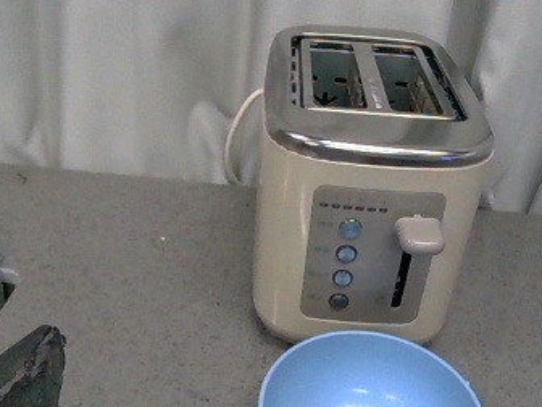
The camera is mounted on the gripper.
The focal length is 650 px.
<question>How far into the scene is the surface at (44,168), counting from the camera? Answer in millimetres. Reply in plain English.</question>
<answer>The surface at (44,168) has a depth from the camera of 702 millimetres.</answer>
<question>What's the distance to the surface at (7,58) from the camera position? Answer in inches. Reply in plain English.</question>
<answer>The range from the camera to the surface at (7,58) is 25.2 inches.</answer>
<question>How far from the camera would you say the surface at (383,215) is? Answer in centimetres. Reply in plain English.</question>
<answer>Looking through the camera, the surface at (383,215) is about 41.6 centimetres away.</answer>
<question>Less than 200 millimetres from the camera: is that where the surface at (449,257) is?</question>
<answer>No.</answer>
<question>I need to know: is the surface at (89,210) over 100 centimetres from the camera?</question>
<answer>No.</answer>
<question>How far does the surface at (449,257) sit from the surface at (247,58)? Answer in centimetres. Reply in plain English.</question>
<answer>Straight-line distance, the surface at (247,58) to the surface at (449,257): 29.1 centimetres.</answer>
